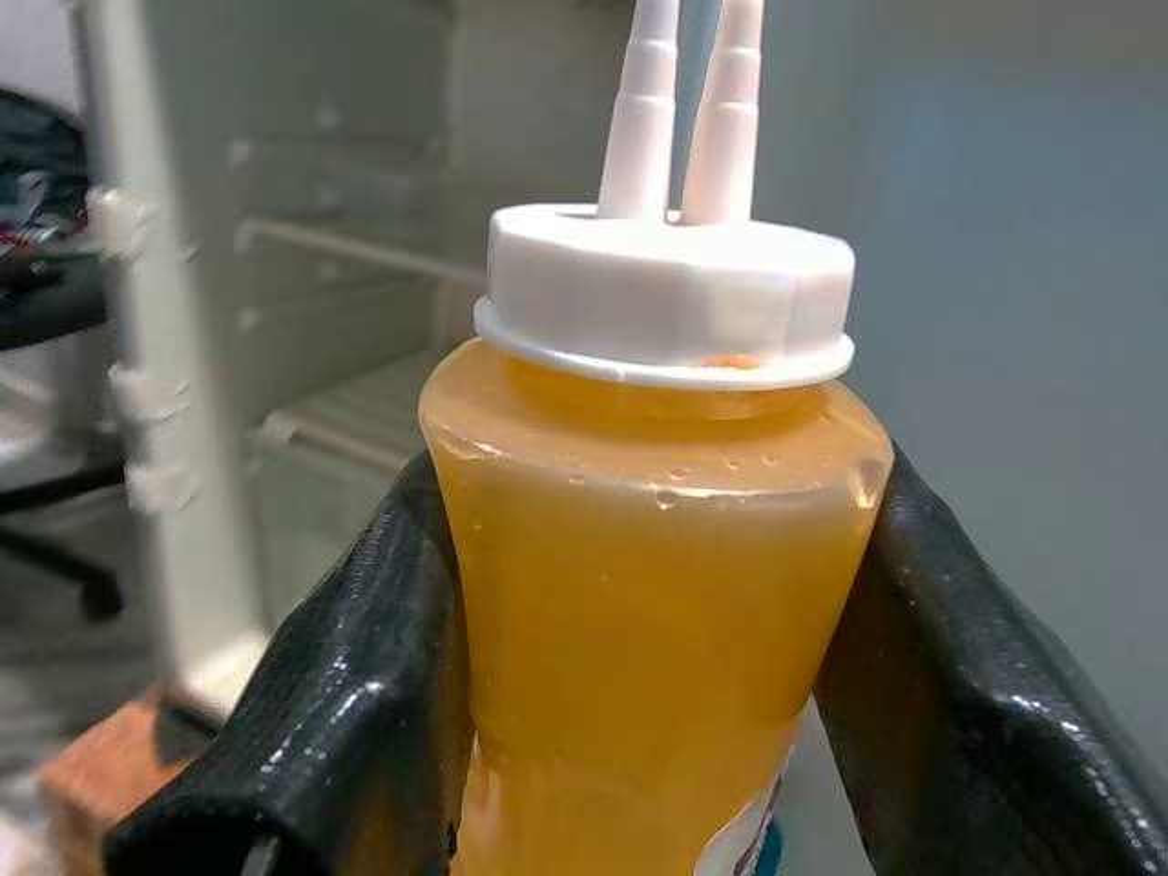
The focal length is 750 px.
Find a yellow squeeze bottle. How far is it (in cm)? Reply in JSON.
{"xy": [663, 475], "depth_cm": 5.9}
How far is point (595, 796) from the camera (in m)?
0.07
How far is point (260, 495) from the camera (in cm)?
63.7
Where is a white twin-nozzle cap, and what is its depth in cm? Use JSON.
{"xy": [626, 291], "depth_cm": 5.9}
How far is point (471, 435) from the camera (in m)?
0.06
